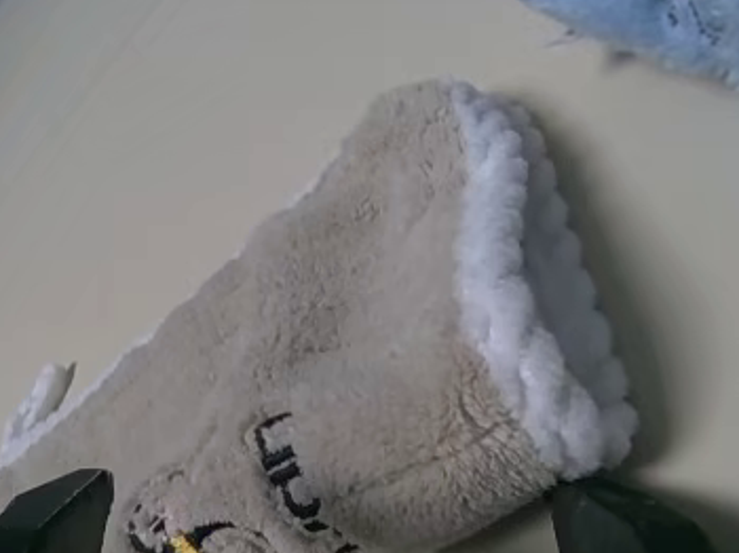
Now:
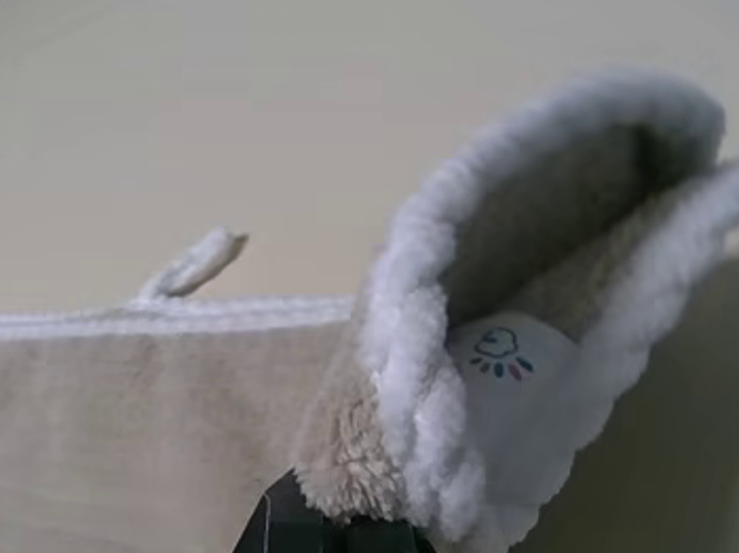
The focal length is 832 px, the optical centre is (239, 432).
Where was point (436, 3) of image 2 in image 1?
[179, 108]
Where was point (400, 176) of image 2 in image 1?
[177, 255]
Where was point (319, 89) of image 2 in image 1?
[114, 219]
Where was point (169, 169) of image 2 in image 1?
[23, 342]
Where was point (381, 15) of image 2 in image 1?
[145, 139]
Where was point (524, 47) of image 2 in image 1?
[243, 106]
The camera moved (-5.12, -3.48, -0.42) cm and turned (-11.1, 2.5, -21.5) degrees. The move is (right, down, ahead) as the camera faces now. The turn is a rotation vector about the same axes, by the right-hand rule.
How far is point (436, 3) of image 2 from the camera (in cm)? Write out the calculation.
Same point in image 1: (179, 108)
Lens distortion: small
With the camera's turn undone = (179, 108) rotated by (11.1, -2.5, 21.5) degrees = (303, -99)
Shift in x = 303 − 436 = -133 px
Pixels from centre = 303 − 239 = 64 px
Depth = (focal length × move right − pixels from centre × move ahead) ÷ shift = (832 × (-5.12) − 64 × (-0.42)) ÷ (-133) = (-4259.84 − (-26.88)) ÷ (-133) = -4232.96 ÷ (-133) = 31.8 cm
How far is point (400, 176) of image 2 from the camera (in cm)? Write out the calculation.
Same point in image 1: (177, 255)
Lens distortion: small
With the camera's turn undone = (177, 255) rotated by (11.1, -2.5, 21.5) degrees = (241, 62)
Shift in x = 241 − 400 = -159 px
Pixels from centre = 241 − 239 = 2 px
Depth = (focal length × move right − pixels from centre × move ahead) ÷ shift = (832 × (-5.12) − 2 × (-0.42)) ÷ (-159) = (-4259.84 − (-0.84)) ÷ (-159) = -4259 ÷ (-159) = 26.8 cm
